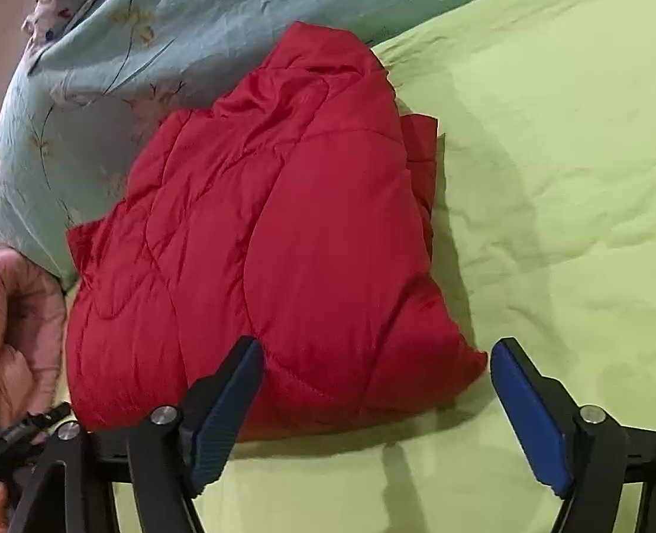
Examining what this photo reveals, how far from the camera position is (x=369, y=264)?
15.0 cm

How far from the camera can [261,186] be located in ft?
0.673

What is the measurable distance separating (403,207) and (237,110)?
7.79 inches

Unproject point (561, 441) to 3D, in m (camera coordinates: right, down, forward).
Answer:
(0.049, 0.040, 0.061)

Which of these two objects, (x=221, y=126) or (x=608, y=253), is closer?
(x=608, y=253)

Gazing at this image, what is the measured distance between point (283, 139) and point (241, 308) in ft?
0.356

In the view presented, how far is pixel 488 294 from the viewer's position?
6.90 inches

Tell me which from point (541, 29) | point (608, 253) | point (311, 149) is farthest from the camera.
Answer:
point (541, 29)

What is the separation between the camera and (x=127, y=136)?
41.5 cm

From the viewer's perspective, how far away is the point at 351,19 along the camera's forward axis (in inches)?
12.02

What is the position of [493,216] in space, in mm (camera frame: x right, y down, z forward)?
(95, -28, 193)

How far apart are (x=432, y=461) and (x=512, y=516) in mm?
49

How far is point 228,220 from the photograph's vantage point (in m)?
0.208

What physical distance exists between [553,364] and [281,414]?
12.9 cm

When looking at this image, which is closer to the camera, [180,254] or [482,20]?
[180,254]

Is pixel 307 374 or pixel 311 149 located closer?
pixel 307 374

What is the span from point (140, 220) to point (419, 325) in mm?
275

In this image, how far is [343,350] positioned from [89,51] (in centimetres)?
46.1

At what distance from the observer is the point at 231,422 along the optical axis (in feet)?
0.296

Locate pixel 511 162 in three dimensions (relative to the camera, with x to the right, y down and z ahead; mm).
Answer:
(113, -64, 199)

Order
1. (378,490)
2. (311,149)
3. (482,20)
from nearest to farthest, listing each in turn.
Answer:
(378,490) → (311,149) → (482,20)

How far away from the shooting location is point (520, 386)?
0.085m

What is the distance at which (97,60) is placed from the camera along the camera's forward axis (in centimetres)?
33.1
